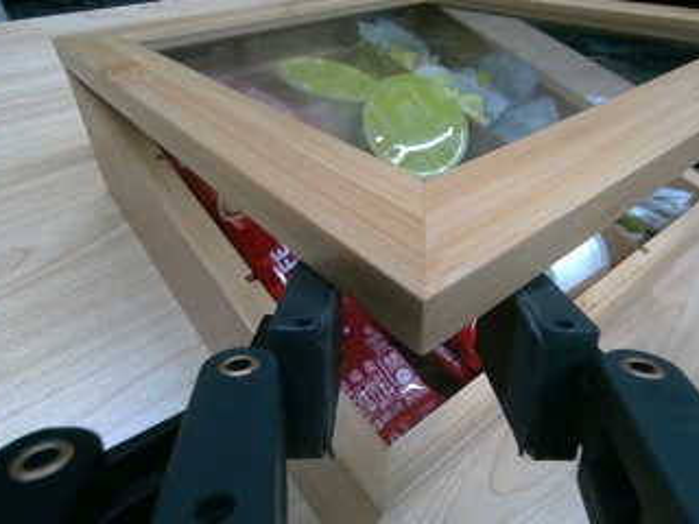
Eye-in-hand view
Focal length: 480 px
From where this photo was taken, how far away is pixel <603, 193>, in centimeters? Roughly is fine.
~9 cm
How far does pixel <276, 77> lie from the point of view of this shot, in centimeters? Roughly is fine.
~23 cm
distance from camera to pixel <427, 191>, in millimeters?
~87 mm
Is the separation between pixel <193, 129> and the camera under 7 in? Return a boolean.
true
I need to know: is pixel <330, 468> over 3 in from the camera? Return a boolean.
true
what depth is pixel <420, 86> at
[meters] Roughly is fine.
~0.23 m
